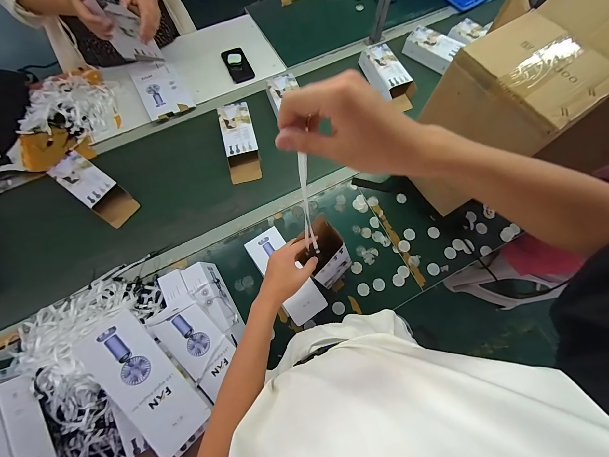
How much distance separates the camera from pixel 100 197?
2.383 feet

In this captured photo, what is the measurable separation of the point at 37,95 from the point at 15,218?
0.391 metres

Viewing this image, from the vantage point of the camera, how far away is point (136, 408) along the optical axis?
44.3cm

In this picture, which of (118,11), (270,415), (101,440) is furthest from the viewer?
(118,11)

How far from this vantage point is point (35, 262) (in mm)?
773

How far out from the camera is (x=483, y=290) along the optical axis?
130.8 centimetres

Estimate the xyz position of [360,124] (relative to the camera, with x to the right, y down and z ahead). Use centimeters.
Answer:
(4.3, -8.1, 20.1)

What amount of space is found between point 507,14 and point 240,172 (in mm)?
734

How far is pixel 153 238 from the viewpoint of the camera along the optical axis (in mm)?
751

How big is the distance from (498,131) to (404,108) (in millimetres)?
500

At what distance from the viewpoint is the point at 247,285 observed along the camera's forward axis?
0.715m

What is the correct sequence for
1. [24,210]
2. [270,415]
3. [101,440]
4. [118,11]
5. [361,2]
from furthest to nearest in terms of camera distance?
[361,2], [24,210], [118,11], [101,440], [270,415]

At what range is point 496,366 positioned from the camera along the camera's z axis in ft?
0.813

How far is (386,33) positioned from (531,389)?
3.768ft

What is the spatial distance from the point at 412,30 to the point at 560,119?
76.2 cm

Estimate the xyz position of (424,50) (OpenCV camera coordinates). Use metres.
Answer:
(0.421, -0.624, 0.914)

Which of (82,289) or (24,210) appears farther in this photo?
(24,210)

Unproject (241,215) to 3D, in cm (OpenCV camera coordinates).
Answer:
(-18.5, -3.9, 76.0)

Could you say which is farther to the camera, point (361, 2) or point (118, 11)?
point (361, 2)

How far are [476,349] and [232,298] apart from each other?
1.314 meters

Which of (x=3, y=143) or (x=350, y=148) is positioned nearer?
(x=350, y=148)

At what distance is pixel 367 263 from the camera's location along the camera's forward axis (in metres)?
0.740

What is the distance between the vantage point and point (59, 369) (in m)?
0.538
